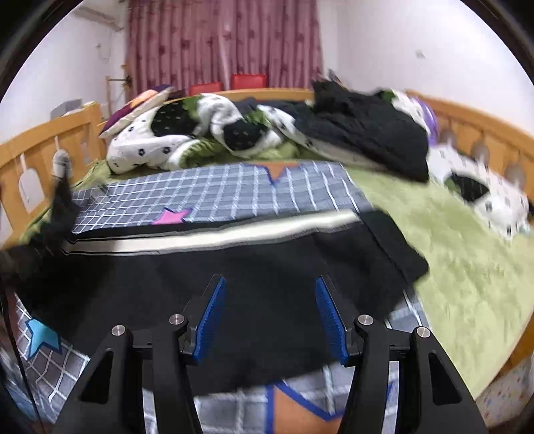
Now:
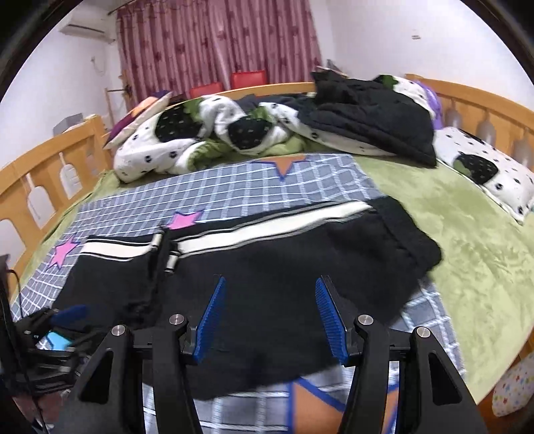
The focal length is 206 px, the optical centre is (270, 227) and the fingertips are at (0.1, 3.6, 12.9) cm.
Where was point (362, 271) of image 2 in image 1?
[349, 281]
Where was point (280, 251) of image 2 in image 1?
[267, 256]
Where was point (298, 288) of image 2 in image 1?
[284, 294]
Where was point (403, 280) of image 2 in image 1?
[388, 292]
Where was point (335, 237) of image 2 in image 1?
[324, 247]
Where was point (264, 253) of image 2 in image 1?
[251, 256]
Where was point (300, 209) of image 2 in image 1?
[290, 216]
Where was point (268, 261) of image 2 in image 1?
[254, 265]
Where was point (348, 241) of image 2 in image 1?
[336, 252]
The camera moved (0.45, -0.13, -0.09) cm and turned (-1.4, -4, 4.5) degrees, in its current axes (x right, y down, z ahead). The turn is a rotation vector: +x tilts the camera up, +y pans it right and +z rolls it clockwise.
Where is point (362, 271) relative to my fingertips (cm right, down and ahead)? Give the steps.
Same point in image 1: (349, 281)
Lens distortion: small
Without the rotation = (349, 281) rotated by (1.4, 4, -4.5) degrees = (369, 270)
Parallax in x = 369 - 362 = 7 px, too small to triangulate
Estimated depth ~ 21.9 cm
Right of the camera ~ 10.7 cm
Down from the camera ~ 5.2 cm
From the fingertips = (right, down, depth) - fingertips = (10.7, 5.2, 21.9) - (0.1, 3.6, 12.9) = (10.6, 1.6, 9.0) cm
Between the fingers? no
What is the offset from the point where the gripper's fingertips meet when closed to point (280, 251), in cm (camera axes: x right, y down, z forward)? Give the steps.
Same point in image 1: (267, 256)
Lens distortion: small
Without the rotation = (267, 256) rotated by (1.4, 4, -4.5) degrees = (283, 251)
Parallax in x = 283 - 280 = 3 px, too small to triangulate
Estimated depth ~ 28.1 cm
Right of the camera = (x - centre x) * depth / focal length = (280 - 270) * 28.1 / 206 = 1.4 cm
Down from the camera = (y - centre y) * depth / focal length = (251 - 227) * 28.1 / 206 = 3.3 cm
From the fingertips = (right, down, depth) - fingertips = (1.4, 3.3, 28.1) - (0.1, 3.6, 12.9) = (1.3, -0.3, 15.2) cm
Between the fingers? no
